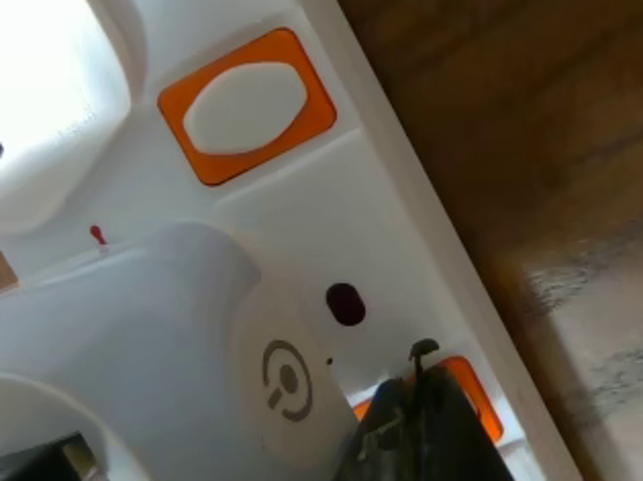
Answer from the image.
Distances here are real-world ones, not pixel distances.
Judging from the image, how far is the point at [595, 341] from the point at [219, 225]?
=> 6.6cm.
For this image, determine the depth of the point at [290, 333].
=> 8.4cm.
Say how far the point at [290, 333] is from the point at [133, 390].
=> 2.0cm.
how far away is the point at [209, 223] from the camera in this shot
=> 9.8cm.
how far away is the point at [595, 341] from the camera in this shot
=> 11.1cm.
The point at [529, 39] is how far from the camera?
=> 9.7cm.
